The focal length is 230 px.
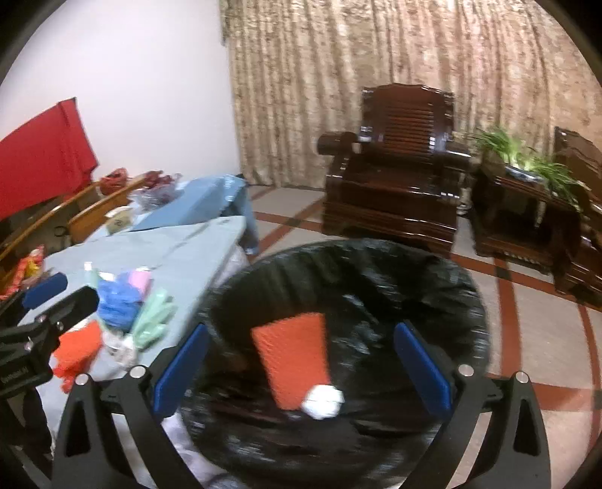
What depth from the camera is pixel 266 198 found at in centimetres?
220.4

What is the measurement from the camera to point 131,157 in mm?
1437

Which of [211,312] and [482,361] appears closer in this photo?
[482,361]

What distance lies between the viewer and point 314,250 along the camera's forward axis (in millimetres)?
366

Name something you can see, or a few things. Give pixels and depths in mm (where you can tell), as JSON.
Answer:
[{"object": "green plant", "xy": [527, 157]}, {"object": "crumpled white wad", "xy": [324, 403], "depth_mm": 287}, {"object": "orange wrapper", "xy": [79, 350]}, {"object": "orange packet", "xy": [294, 357], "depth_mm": 313}, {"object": "dark wooden armchair", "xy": [395, 176], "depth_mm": 1284}, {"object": "black bag", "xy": [433, 286], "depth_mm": 253}]

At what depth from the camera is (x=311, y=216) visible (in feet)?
5.655

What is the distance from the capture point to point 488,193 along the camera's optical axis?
102.9 centimetres

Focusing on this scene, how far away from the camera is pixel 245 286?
12.83 inches

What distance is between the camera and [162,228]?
0.583 metres

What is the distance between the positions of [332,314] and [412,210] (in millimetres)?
922

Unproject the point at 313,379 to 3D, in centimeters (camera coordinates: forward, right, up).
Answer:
(31.1, 1.9, -18.3)

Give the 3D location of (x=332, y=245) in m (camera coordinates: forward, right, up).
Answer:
(0.363, 0.049, 0.017)

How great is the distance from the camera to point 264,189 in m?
2.453

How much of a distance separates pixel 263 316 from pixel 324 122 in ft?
6.755

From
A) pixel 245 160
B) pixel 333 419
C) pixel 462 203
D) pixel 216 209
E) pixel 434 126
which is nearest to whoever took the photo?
pixel 333 419

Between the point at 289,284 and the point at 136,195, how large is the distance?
845mm

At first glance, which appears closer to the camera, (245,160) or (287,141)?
(287,141)

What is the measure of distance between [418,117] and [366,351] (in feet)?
5.402
